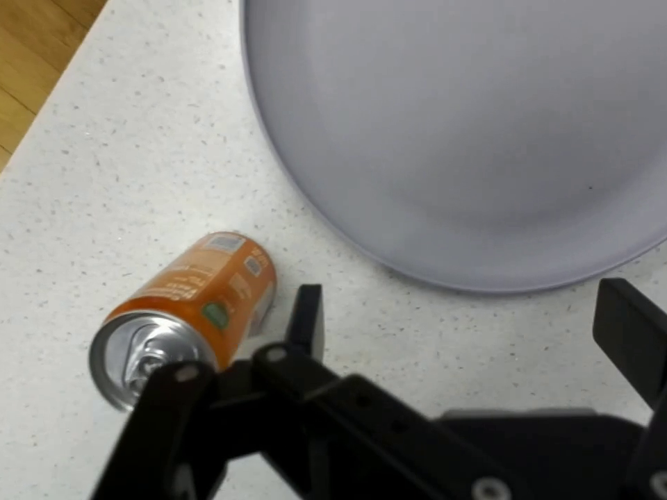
Query: At what distance from the camera does the point at <374, 426> appear (inches)? Use a full sentence.
Result: From where the picture was taken, the point at <374, 426> is about 3.4 inches away.
Query: Is the separation between the point at <31, 26> and the camera under 57 inches? Yes or no?
Result: yes
Query: In terms of depth, which comes first from the camera: the plate located at <506, 139> or the can located at <206, 285>? Use a full sentence.
Result: Weighing the plate located at <506, 139> against the can located at <206, 285> for camera distance, the nearer is the can.
Query: If I drew a straight line from the can located at <206, 285> to the point at <374, 426>, how long would it be (inches)? Use a full sentence.
Result: The real-world distance between the can located at <206, 285> and the point at <374, 426> is approximately 5.9 inches.
